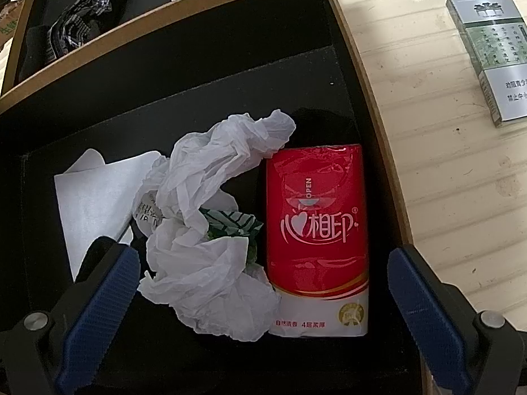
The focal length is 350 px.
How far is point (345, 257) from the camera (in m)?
0.148
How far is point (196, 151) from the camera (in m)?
0.144
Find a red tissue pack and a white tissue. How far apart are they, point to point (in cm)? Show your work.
Red tissue pack: pixel (317, 233), depth ≈ 15.4 cm
White tissue: pixel (207, 284), depth ≈ 11.9 cm
Offset across the image ≈ 4.7 cm
Depth offset = 15.4 - 11.9 = 3.5 cm
Straight-line distance = sqrt(offset across the image^2 + depth offset^2) = sqrt(4.7^2 + 3.5^2) = 5.9 cm
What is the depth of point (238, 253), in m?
0.122
